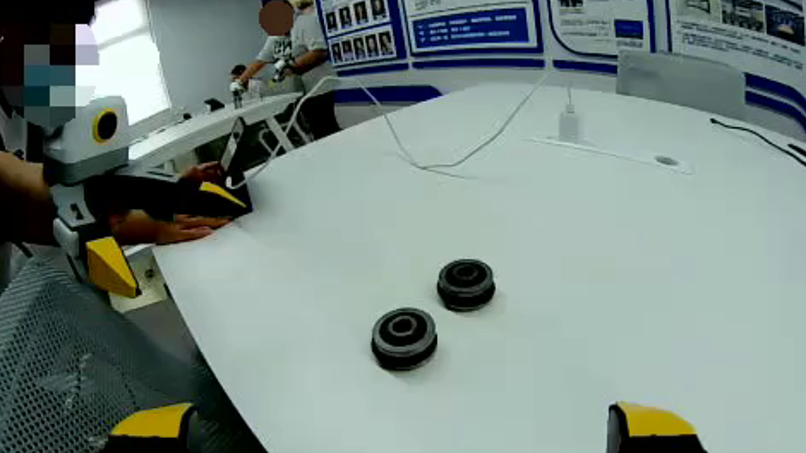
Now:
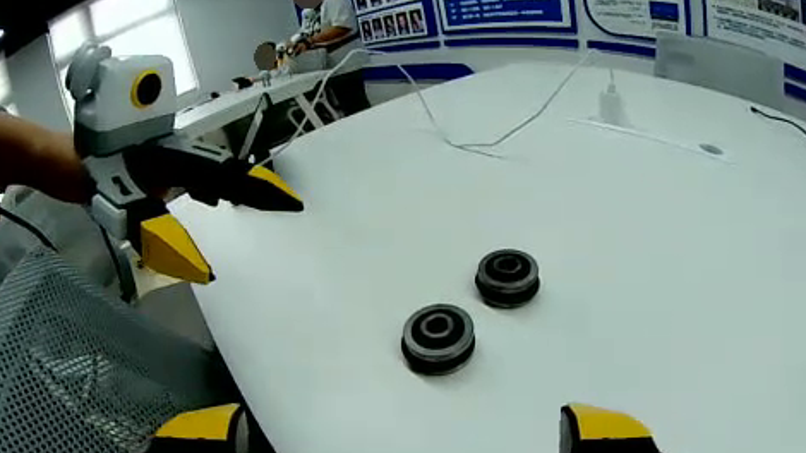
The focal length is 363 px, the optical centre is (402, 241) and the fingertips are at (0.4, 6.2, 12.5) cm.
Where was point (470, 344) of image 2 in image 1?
[433, 341]
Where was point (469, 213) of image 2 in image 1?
[430, 228]
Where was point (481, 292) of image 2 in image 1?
[441, 297]
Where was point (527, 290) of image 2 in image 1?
[483, 294]
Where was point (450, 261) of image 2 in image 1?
[411, 270]
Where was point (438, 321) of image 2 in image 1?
[403, 322]
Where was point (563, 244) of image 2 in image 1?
[518, 253]
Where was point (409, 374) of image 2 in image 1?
[377, 370]
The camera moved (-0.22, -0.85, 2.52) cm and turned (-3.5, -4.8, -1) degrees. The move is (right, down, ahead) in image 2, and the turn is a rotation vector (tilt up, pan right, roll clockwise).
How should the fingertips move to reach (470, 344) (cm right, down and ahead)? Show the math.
In image 1: (433, 341)
Lens distortion: small
Without the rotation = (433, 341) rotated by (3.5, 4.8, 1) degrees = (462, 319)
Disparity in y = 319 - 344 = -25 px
Pixels from centre = 319 - 241 = 78 px
Depth = (focal length * move down - pixels from centre * move ahead) / disparity = (363 * (-0.85) - 78 * 2.52) / (-25) = (-308.55 - 196.56) / (-25) = -505.11 / (-25) = 20.2 cm
Right of the camera: about 3.9 cm
Down from the camera: about 6.0 cm
Offset = (right, down, depth) - fingertips = (3.9, 6.0, 20.2) - (0.4, 6.2, 12.5) = (3.5, -0.2, 7.7) cm
If I closed now, would that point be between the fingertips? no
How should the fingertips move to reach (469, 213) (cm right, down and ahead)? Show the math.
In image 1: (430, 228)
Lens distortion: small
Without the rotation = (430, 228) rotated by (3.5, 4.8, 1) degrees = (461, 206)
Disparity in x = 461 - 469 = -8 px, too small to triangulate
Depth by eye: about 34.8 cm
Right of the camera = (x - centre x) * depth / focal length = (469 - 402) * 34.8 / 363 = 6.4 cm
Down from the camera = (y - centre y) * depth / focal length = (213 - 241) * 34.8 / 363 = -2.7 cm
Offset = (right, down, depth) - fingertips = (6.4, -2.7, 34.8) - (0.4, 6.2, 12.5) = (6.0, -8.9, 22.3) cm
If I closed now, would that point be between the fingertips? no
